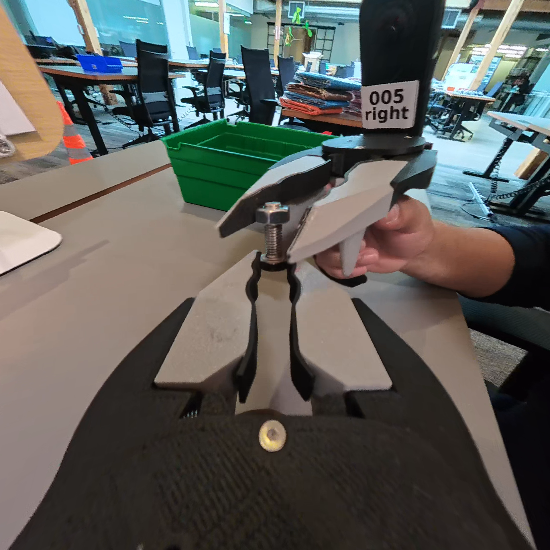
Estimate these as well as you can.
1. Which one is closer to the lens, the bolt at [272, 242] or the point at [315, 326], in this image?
Going with the point at [315, 326].
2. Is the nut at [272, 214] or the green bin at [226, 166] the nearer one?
Pretty sure it's the nut.
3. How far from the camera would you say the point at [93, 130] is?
It's 235 centimetres away.
